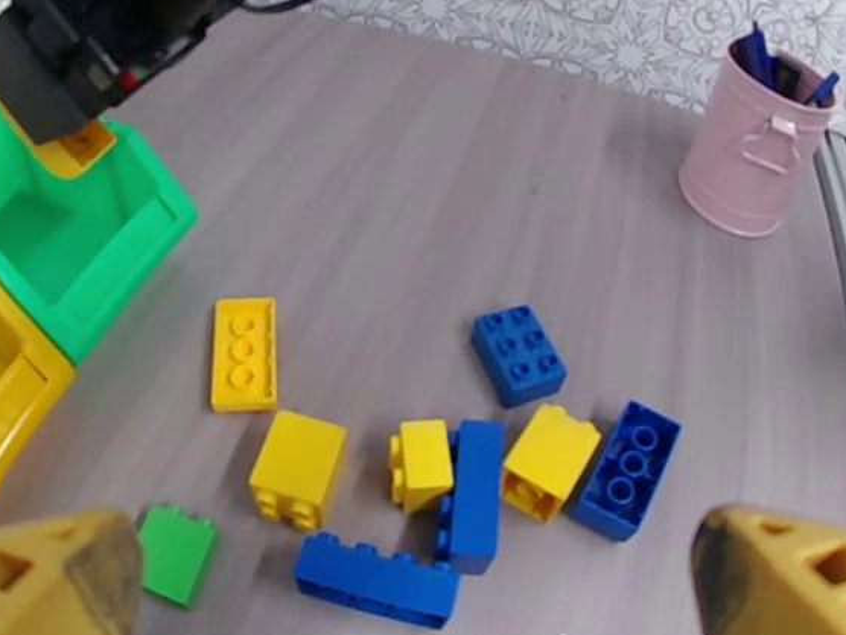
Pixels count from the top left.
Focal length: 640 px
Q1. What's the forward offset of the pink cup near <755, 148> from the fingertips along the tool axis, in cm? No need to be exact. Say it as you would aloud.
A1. Thirty centimetres.

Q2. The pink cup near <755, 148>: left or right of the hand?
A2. Right.

